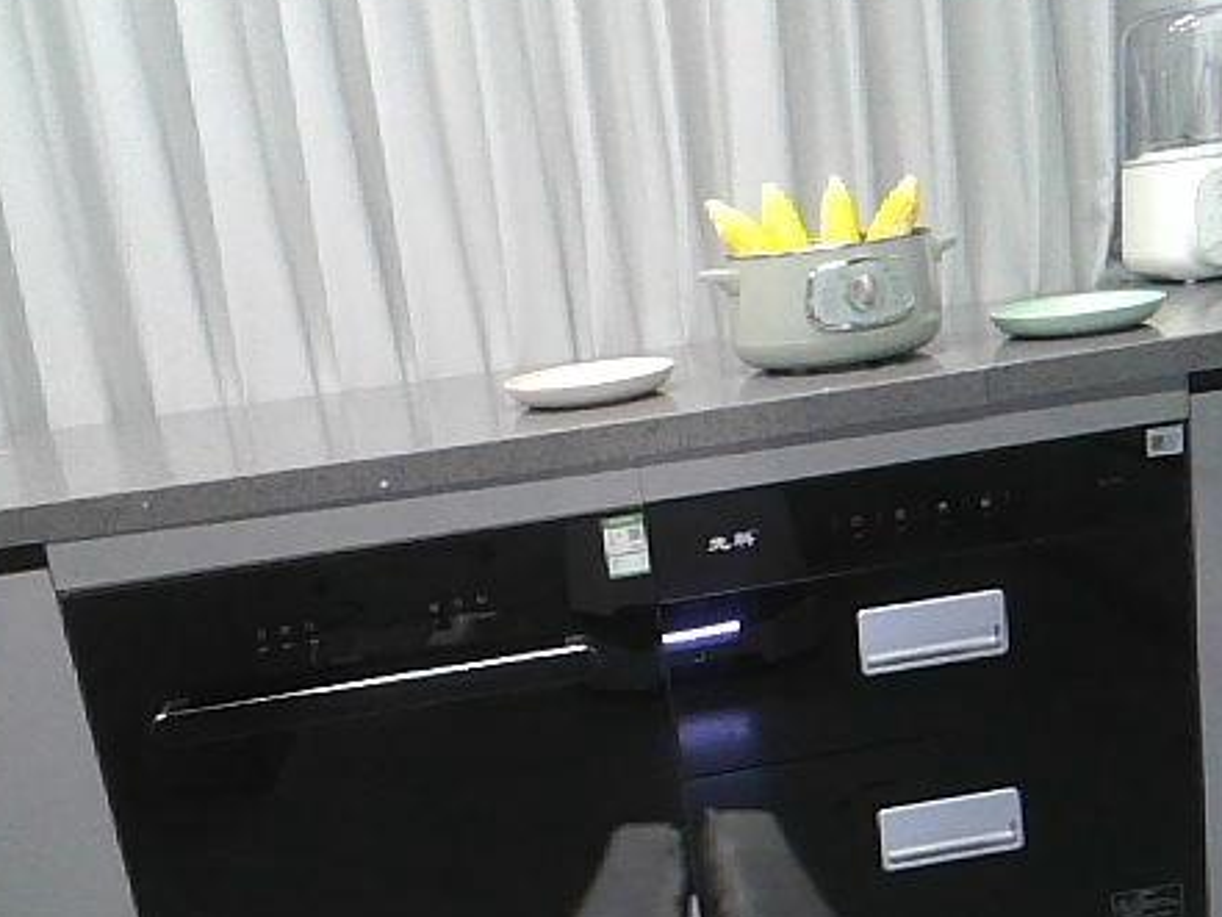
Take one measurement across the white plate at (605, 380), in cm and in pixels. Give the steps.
True span ≈ 17.4 cm
Endpoints: (512, 393), (668, 372)
Span in the image = √((668 - 512)² + (393 - 372)²) = 157 px
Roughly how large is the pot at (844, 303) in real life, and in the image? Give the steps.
True span ≈ 22.8 cm
Endpoints: (733, 319), (936, 290)
Span in the image = √((936 - 733)² + (319 - 290)²) = 205 px
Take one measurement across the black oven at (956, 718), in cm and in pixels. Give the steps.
True span ≈ 58.4 cm
Endpoints: (683, 759), (1196, 682)
Span in the image = √((1196 - 683)² + (759 - 682)²) = 519 px
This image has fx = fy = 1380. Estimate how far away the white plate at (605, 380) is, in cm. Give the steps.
Depth = focal length · true span / span in the image = 1380 · 17.4 / 157 = 152.9 cm
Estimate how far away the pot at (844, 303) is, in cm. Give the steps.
Depth = focal length · true span / span in the image = 1380 · 22.8 / 205 = 153.5 cm
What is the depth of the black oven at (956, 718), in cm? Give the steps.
Depth = focal length · true span / span in the image = 1380 · 58.4 / 519 = 155.3 cm
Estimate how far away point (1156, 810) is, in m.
1.60
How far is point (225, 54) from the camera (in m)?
1.88
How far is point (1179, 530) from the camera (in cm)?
151.5
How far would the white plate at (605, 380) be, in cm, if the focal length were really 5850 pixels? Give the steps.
Depth = focal length · true span / span in the image = 5850 · 17.4 / 157 = 648.3 cm
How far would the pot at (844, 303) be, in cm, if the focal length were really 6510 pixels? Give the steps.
Depth = focal length · true span / span in the image = 6510 · 22.8 / 205 = 724.0 cm
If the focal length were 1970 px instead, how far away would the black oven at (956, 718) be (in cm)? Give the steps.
Depth = focal length · true span / span in the image = 1970 · 58.4 / 519 = 221.7 cm
